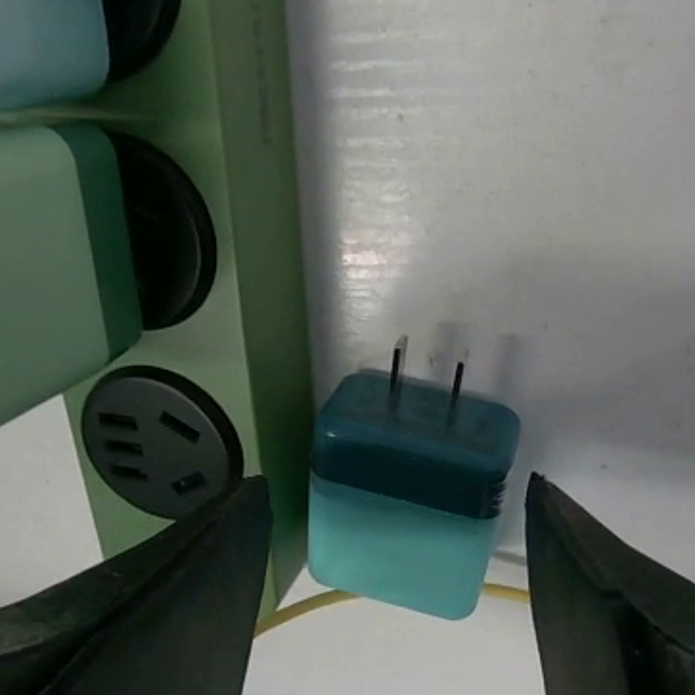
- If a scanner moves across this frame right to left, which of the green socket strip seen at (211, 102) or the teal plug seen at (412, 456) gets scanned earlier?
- the teal plug
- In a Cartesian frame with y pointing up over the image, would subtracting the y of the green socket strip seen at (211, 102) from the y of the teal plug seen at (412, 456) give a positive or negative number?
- negative
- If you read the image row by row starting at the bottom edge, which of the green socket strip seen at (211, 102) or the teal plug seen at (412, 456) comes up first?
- the teal plug
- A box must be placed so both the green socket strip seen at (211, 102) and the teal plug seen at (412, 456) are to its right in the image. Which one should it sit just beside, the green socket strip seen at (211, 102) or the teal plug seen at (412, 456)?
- the green socket strip
